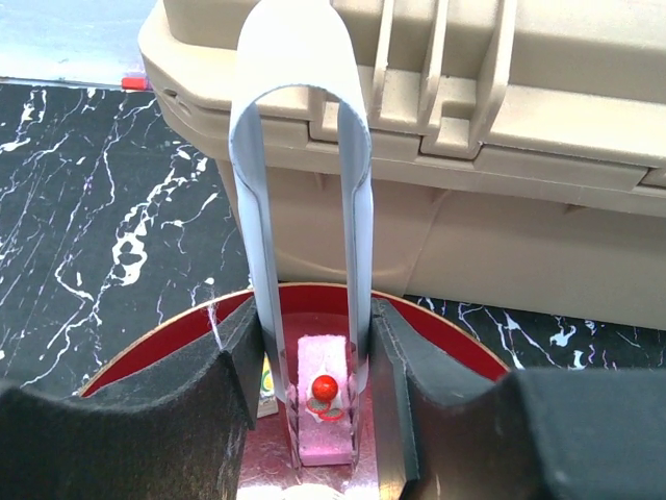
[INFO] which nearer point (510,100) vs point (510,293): Point (510,100).
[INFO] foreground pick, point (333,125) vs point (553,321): Point (333,125).
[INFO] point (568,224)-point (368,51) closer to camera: Point (368,51).
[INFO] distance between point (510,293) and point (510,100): 16.6 centimeters.
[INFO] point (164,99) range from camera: 16.8 centimeters.
